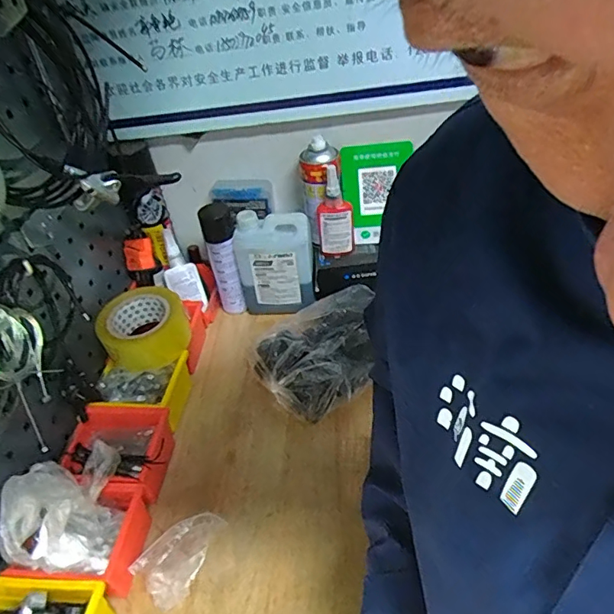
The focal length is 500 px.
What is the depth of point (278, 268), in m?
0.797
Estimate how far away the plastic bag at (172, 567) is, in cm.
55.0
